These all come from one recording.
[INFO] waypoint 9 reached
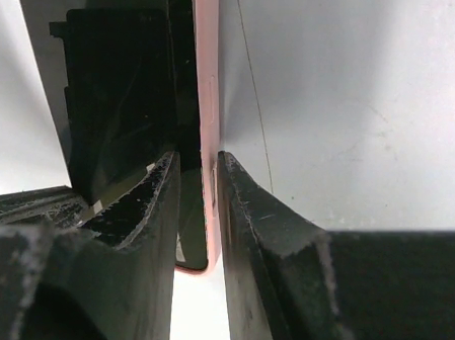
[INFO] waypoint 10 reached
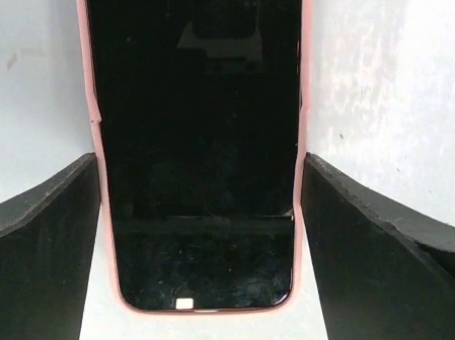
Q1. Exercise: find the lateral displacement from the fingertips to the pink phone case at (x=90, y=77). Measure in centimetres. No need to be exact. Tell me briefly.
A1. From here, 4 cm to the left.

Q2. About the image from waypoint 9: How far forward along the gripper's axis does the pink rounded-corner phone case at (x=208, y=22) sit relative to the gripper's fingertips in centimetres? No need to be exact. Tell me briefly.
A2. Estimated 3 cm.

